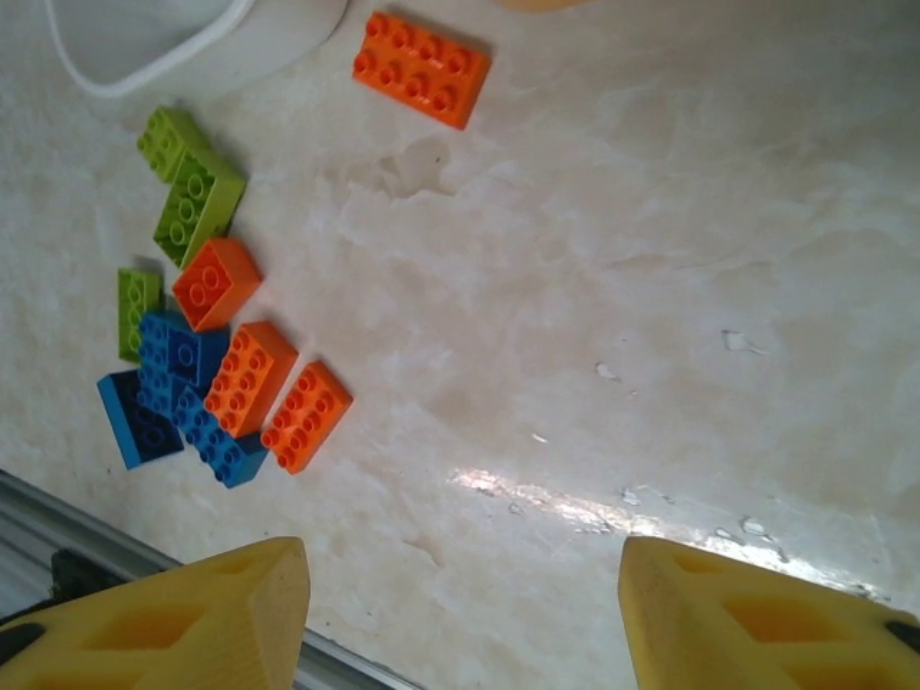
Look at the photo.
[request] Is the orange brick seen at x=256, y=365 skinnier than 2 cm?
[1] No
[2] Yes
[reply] 1
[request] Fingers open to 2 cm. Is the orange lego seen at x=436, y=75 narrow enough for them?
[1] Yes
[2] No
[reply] 2
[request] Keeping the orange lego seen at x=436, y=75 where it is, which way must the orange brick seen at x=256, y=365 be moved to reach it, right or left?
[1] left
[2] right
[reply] 2
